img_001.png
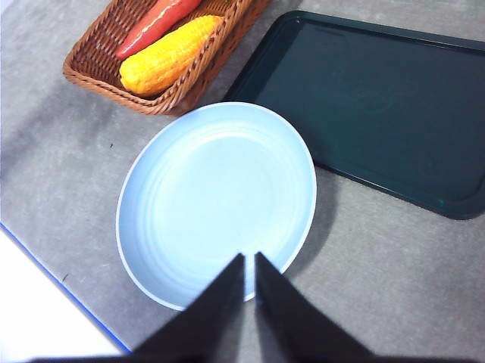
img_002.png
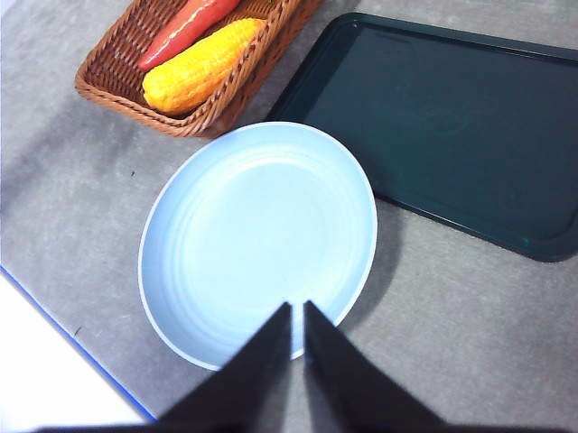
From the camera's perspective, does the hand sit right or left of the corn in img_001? right
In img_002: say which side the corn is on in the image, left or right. left
